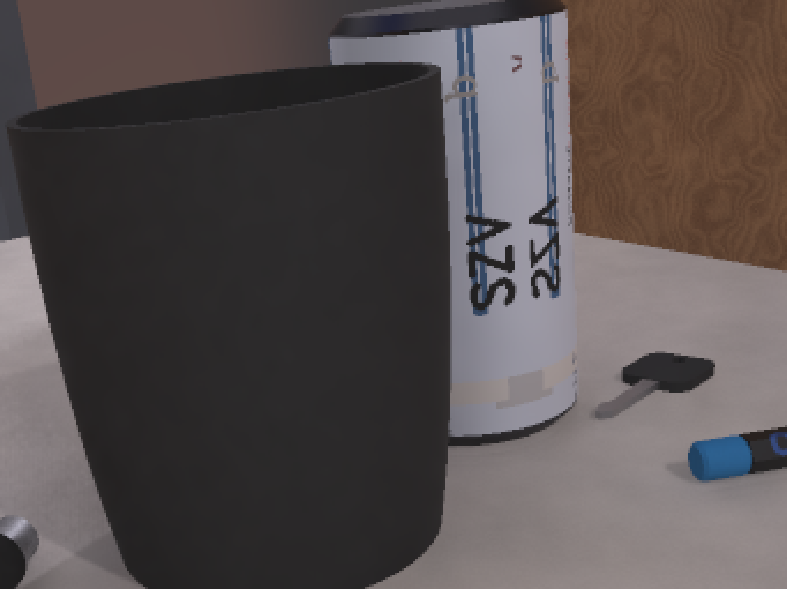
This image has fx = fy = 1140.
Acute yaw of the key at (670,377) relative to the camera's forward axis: 42 degrees
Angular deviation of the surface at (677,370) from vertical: 89 degrees
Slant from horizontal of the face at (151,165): 90 degrees
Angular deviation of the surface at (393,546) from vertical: 9 degrees
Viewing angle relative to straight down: 74 degrees
